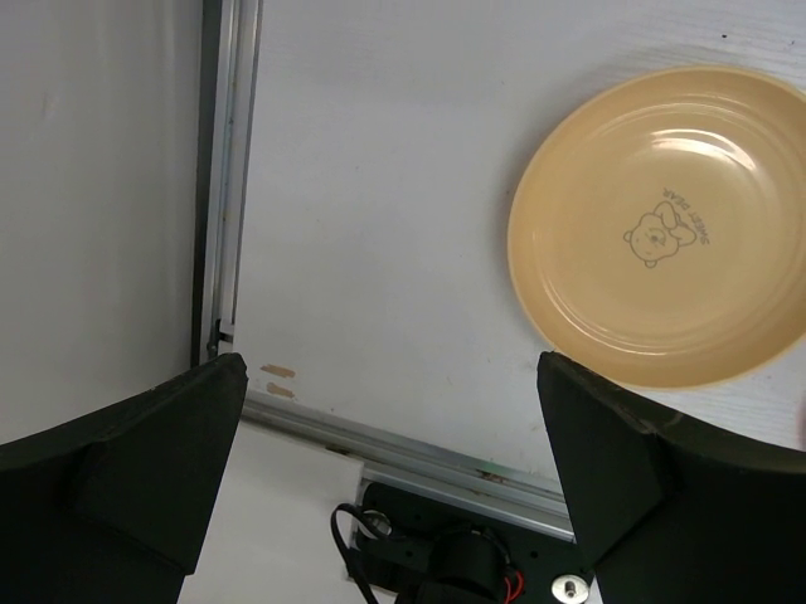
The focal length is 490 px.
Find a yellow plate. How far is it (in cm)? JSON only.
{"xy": [659, 214], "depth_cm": 31.6}
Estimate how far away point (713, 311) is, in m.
0.321
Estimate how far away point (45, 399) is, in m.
0.347
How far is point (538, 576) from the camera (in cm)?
41.2
